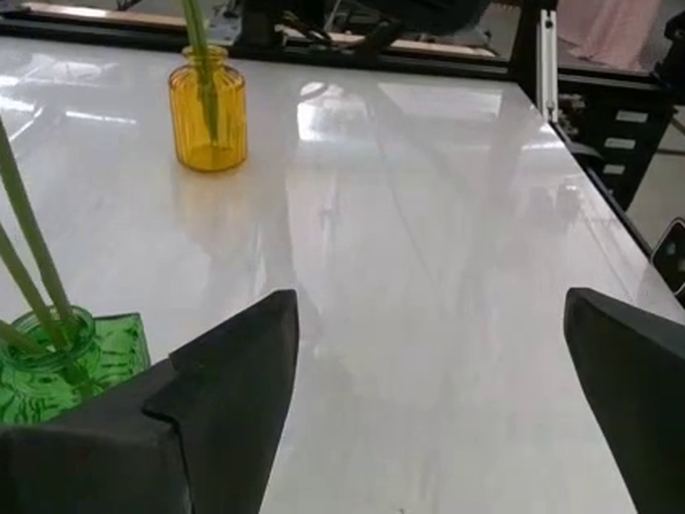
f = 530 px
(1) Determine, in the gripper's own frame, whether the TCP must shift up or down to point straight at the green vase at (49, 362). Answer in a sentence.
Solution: In the end effector's frame, the vertical direction toward the green vase at (49, 362) is down.
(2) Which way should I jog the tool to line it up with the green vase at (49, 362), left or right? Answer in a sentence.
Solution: With the gripper as reference, the green vase at (49, 362) sits to the left.
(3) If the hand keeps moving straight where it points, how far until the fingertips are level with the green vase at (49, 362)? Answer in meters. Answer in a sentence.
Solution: Depth-wise, along the approach, the green vase at (49, 362) lies in front of the fingers by 0.059 metres.
